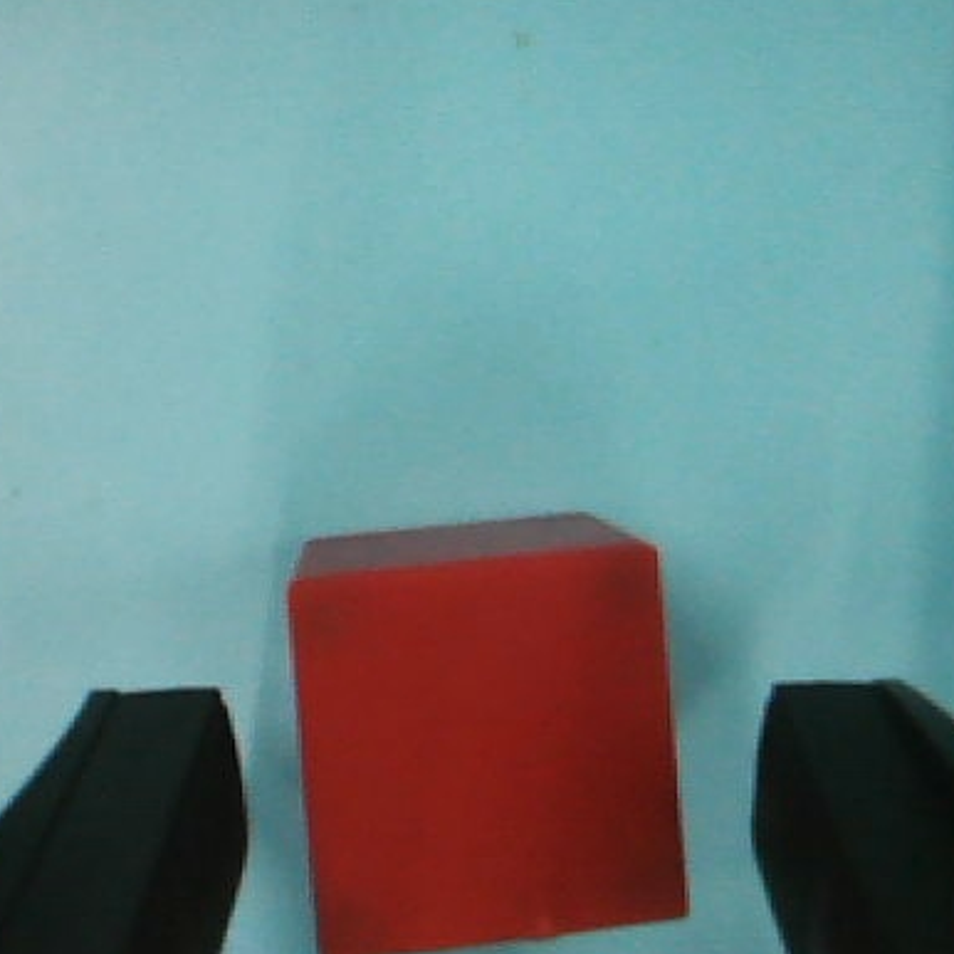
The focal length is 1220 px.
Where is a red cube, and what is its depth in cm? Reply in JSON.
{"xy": [480, 661], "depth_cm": 11.7}
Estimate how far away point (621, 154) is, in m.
0.152
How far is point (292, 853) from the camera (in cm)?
15.1
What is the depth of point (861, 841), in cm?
9.1
